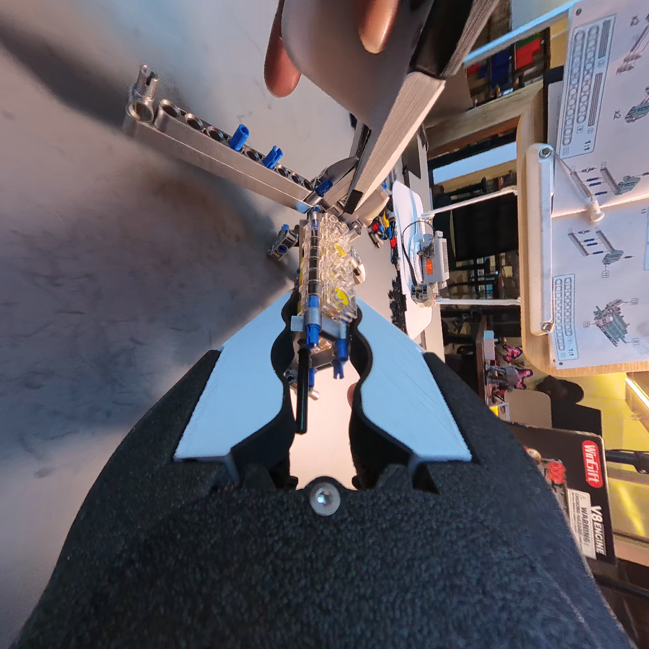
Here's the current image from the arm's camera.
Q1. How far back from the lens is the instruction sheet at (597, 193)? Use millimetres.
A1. Approx. 286 millimetres

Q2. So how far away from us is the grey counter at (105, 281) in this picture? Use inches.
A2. Approx. 4.0 inches

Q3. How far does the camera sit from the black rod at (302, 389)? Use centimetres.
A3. Approx. 10.9 centimetres

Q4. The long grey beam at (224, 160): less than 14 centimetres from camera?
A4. Yep

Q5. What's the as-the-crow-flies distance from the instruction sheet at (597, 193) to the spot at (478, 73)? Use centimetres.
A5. Approx. 630.4 centimetres

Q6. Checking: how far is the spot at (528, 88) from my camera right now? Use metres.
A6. Approx. 1.865 metres

